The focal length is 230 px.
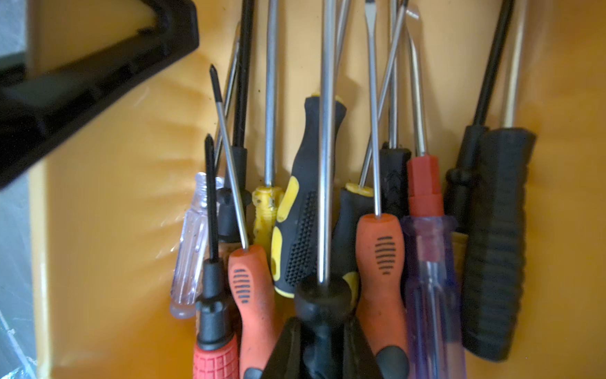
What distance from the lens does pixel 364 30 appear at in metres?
0.102

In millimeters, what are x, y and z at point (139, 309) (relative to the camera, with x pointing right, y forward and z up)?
(-75, 109, -52)

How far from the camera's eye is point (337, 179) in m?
0.113

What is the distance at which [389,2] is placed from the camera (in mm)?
98

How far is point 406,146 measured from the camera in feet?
0.344

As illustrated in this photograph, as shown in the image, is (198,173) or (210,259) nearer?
(210,259)

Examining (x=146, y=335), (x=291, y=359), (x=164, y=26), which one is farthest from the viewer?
(x=146, y=335)

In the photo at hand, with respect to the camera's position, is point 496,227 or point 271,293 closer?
point 496,227

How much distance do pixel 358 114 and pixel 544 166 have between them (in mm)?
70

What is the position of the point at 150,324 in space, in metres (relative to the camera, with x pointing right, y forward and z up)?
(-0.072, 0.112, -0.060)

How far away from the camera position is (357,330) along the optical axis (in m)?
0.071

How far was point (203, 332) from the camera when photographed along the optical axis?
96 millimetres

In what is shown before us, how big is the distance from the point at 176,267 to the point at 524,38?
0.584 feet

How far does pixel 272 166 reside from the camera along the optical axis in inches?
4.49

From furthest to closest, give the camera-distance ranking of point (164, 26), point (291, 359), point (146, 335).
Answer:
1. point (146, 335)
2. point (164, 26)
3. point (291, 359)

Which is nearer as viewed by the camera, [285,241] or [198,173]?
[285,241]

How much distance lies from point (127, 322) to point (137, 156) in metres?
0.068

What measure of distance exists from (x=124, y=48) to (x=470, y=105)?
130 mm

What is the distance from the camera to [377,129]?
0.319 ft

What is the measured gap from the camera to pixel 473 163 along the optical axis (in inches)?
3.50

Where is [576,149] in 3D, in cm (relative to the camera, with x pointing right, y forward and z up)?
(8.3, 6.7, 1.1)

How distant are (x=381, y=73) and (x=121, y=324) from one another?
6.00 inches

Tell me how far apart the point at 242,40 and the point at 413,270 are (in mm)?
117
